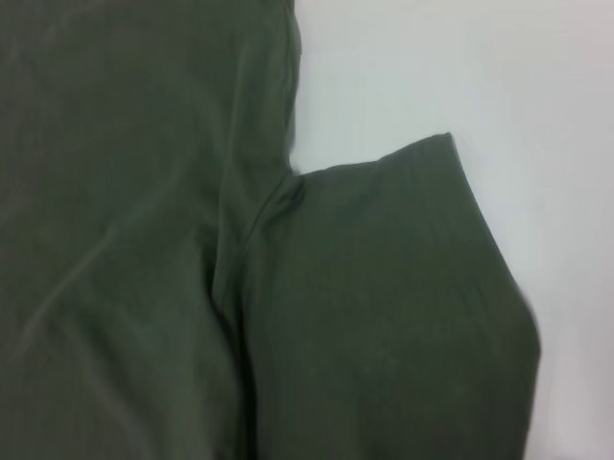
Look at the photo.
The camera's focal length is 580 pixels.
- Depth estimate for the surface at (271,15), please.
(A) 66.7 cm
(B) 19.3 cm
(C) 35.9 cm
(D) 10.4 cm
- C
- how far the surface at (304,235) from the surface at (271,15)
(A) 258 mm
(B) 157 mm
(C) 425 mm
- B
